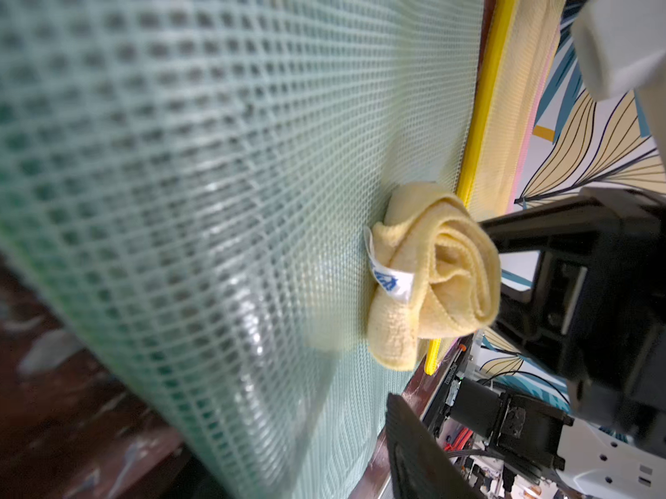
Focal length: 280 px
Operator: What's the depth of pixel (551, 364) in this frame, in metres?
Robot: 0.128 m
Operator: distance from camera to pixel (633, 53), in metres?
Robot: 0.096 m
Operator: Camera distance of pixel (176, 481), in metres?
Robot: 0.059 m
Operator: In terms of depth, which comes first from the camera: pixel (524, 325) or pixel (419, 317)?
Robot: Pixel (419, 317)
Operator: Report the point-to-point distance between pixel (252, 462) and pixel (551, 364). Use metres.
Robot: 0.128 m
